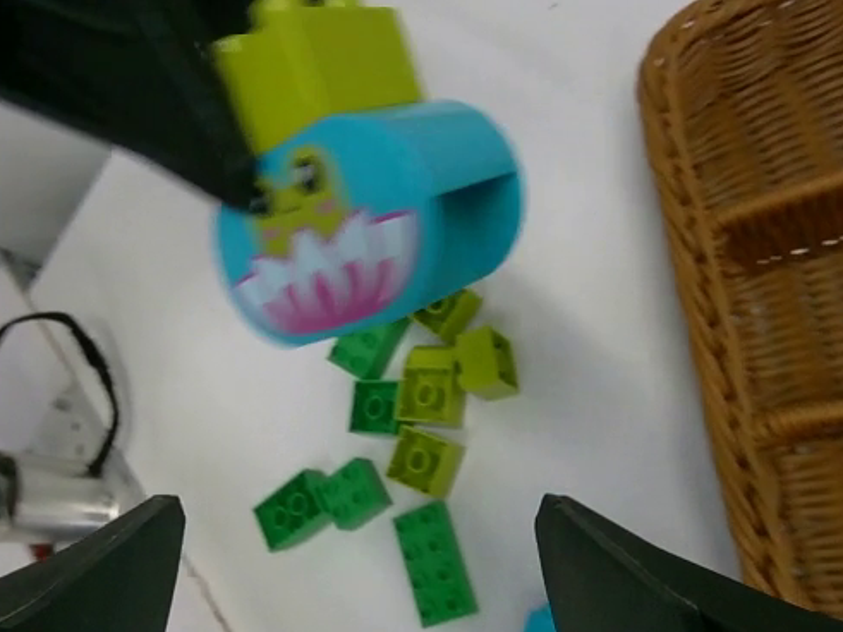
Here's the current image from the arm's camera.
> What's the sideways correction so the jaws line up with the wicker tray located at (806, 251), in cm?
20 centimeters right.
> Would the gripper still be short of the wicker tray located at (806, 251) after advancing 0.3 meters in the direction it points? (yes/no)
no
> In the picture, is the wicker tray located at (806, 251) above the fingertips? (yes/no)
Yes.
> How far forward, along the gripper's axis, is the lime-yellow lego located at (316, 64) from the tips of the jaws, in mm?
That'd be 47 millimeters.
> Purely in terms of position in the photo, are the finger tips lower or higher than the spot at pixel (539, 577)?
In the photo, the finger tips appear higher than the spot at pixel (539, 577).
